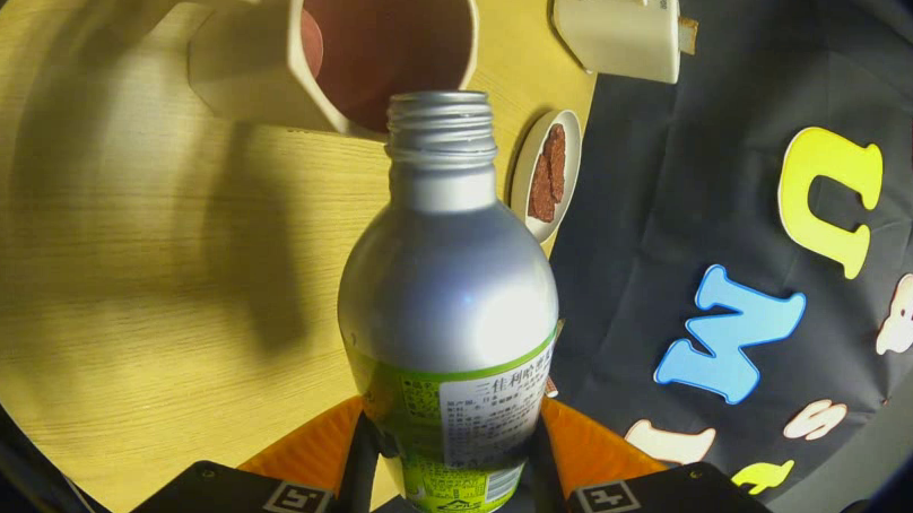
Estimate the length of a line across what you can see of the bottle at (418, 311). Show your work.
True size ~ 5.7 cm
Endpoints: (341, 334), (551, 274)
Size in pixels = sqrt((551 - 341)**2 + (334 - 274)**2) = 218 px
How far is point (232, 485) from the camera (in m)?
0.06
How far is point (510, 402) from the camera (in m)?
0.09
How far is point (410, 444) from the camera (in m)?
0.10
